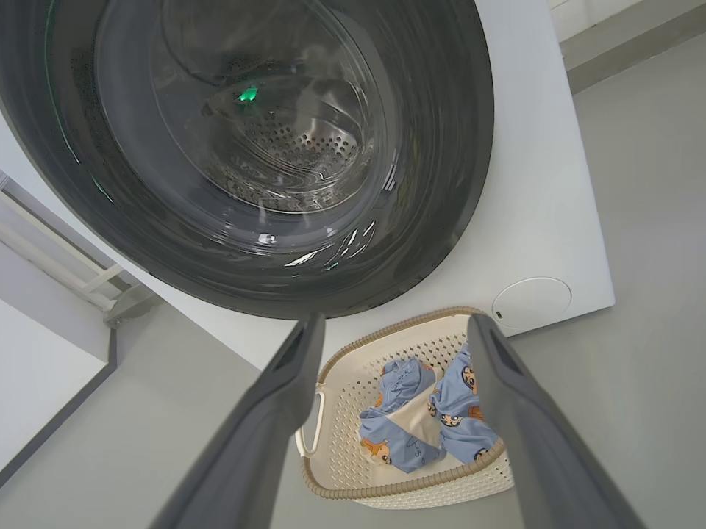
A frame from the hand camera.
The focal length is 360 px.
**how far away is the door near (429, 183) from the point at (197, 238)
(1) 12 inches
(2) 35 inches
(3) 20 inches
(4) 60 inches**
(1) 12 inches

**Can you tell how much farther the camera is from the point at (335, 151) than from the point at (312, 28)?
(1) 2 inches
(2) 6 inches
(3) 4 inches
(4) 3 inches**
(3) 4 inches

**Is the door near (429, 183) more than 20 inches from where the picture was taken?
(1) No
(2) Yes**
(1) No

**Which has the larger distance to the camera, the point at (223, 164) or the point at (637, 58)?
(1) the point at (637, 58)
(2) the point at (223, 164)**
(1) the point at (637, 58)

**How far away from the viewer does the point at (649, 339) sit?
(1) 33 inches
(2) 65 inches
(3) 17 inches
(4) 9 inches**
(3) 17 inches

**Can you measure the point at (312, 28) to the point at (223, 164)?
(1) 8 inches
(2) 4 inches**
(1) 8 inches

